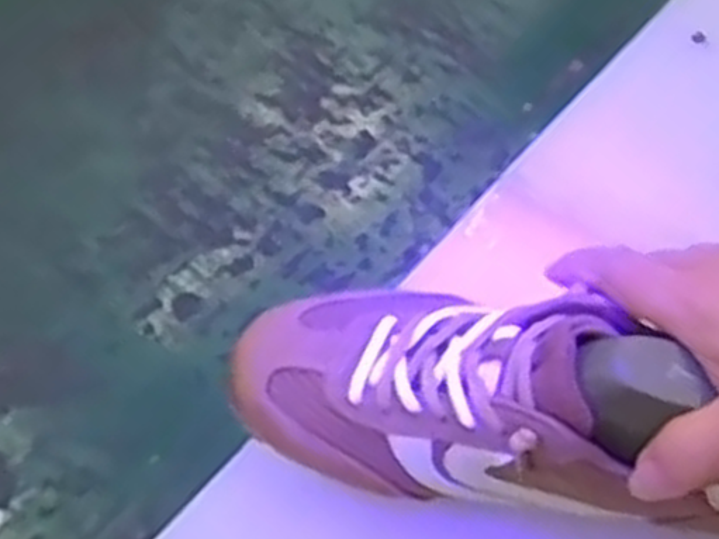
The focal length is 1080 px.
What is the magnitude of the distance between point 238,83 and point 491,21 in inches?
6.40

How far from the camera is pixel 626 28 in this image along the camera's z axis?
65.5 cm

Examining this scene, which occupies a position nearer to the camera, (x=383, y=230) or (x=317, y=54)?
(x=383, y=230)

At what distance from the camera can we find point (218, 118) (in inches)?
26.60

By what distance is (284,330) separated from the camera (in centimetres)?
46.9

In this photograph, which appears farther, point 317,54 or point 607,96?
point 317,54

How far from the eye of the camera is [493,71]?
0.656 metres

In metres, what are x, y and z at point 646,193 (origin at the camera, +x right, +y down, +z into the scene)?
(0.147, -0.038, 0.537)

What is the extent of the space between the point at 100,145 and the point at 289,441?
0.294 meters

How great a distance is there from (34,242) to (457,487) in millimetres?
318

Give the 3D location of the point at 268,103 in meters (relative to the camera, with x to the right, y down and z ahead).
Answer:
(-0.053, -0.102, 0.676)

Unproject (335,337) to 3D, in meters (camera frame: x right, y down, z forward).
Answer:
(-0.008, 0.027, 0.461)

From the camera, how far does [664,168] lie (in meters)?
0.543

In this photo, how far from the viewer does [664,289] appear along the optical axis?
39.0 centimetres

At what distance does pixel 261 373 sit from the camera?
46.0cm

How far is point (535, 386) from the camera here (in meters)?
0.392

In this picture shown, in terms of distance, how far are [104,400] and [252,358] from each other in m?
0.141

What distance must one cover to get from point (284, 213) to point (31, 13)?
25.7 cm

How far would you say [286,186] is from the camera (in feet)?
2.086

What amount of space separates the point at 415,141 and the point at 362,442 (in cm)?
24.4
